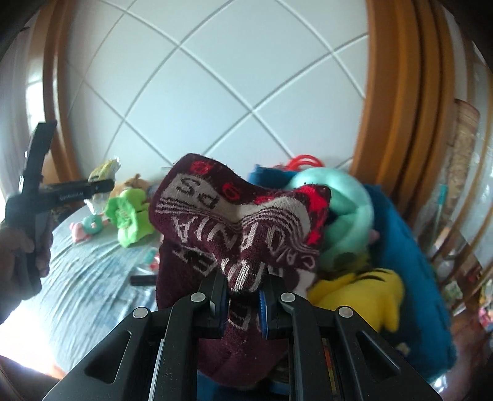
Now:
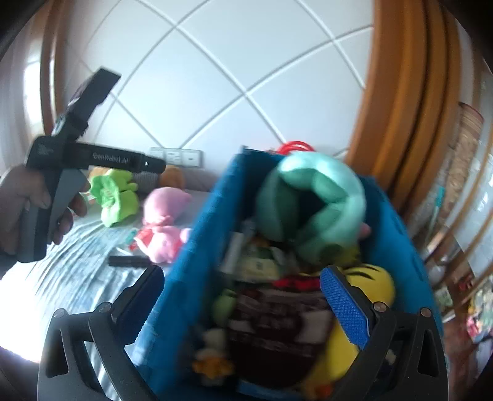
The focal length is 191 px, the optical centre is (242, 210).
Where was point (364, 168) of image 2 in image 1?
[369, 175]
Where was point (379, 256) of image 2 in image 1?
[388, 259]
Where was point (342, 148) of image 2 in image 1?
[347, 157]
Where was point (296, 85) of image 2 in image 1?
[299, 100]
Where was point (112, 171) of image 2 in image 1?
[126, 192]
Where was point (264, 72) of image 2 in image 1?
[269, 89]
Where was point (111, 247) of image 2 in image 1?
[130, 267]
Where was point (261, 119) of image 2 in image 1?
[268, 135]
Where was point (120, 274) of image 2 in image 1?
[142, 293]
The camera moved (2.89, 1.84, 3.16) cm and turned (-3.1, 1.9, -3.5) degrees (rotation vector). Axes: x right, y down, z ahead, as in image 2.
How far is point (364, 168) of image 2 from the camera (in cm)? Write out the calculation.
In image 1: (369, 175)
Lens distortion: too large to triangulate
Estimated depth ≈ 62.8 cm
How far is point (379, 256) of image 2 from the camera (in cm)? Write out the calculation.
In image 1: (388, 259)
Lens distortion: too large to triangulate
Estimated depth ≈ 34.9 cm
